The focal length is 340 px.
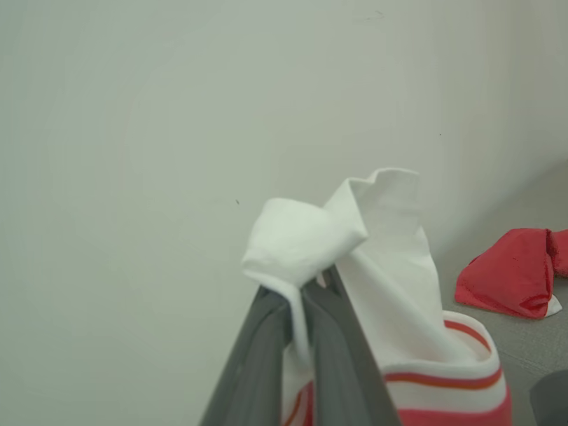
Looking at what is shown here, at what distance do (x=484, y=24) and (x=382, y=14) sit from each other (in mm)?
362

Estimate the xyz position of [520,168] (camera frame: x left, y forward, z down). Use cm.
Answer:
(-74.2, 102.8, -14.1)

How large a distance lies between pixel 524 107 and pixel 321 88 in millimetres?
750

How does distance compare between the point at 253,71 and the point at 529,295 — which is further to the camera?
the point at 253,71

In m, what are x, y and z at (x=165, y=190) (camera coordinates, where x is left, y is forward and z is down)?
(0.188, 0.553, -0.035)

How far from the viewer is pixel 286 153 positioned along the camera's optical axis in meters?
0.647

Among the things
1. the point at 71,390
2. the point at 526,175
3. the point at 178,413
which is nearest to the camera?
the point at 71,390

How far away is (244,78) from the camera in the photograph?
0.593 metres

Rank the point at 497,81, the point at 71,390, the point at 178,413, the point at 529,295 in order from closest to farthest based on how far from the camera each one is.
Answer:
1. the point at 529,295
2. the point at 71,390
3. the point at 178,413
4. the point at 497,81

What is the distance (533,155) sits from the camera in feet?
3.468

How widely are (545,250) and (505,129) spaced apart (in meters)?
0.655

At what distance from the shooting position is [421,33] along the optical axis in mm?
769

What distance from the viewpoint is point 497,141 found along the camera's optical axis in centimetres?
95.7

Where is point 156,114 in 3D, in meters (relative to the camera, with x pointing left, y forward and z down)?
(0.194, 0.534, -0.151)

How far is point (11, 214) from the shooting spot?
1.515 ft

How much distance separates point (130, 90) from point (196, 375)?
1.600 feet

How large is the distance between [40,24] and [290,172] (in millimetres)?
424

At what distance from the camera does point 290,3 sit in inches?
24.24

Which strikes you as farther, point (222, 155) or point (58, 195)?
point (222, 155)

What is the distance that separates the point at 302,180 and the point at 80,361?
1.590 ft

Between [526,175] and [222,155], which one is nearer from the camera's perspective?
[222,155]

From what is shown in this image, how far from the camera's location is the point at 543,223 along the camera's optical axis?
2.145 feet

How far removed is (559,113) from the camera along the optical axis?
111.5 centimetres
